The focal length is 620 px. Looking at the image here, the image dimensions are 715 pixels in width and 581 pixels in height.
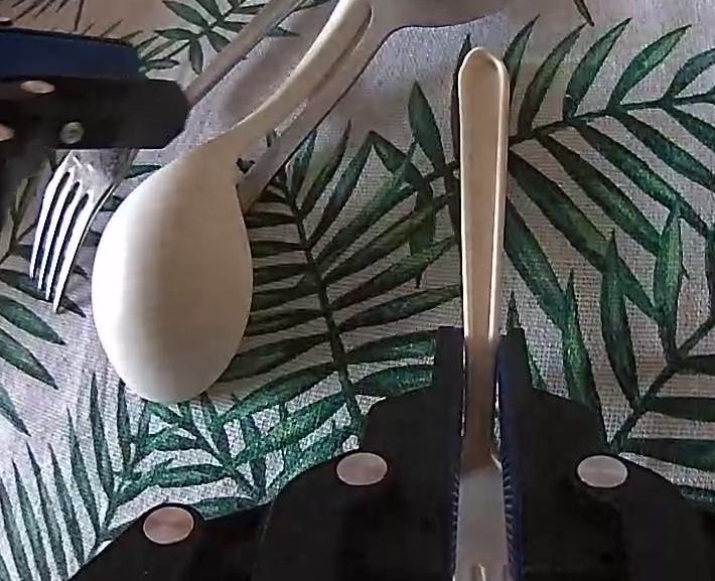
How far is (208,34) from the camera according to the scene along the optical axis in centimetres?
20.1

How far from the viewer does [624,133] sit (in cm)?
14.3

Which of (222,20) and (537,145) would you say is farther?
(222,20)

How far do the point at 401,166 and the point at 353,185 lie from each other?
0.013 meters

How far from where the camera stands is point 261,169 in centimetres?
17.0

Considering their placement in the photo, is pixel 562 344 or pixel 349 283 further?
pixel 349 283

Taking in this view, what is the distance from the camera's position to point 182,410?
15.6 centimetres

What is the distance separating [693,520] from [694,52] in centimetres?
13.4

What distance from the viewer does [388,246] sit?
15.3 centimetres

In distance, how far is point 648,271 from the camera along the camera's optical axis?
0.429ft

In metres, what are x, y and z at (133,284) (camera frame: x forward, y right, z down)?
(0.146, -0.055, 0.000)

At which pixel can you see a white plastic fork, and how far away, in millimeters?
[483, 172], 144 millimeters

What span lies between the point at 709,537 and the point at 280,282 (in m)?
0.117

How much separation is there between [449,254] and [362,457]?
7.2 cm

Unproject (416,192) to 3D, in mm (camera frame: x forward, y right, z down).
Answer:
(155, 15, -25)

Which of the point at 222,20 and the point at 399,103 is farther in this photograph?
the point at 222,20

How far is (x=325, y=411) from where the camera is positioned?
144mm

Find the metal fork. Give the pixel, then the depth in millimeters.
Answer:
[64,224], 173 millimeters

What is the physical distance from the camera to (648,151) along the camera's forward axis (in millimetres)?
140
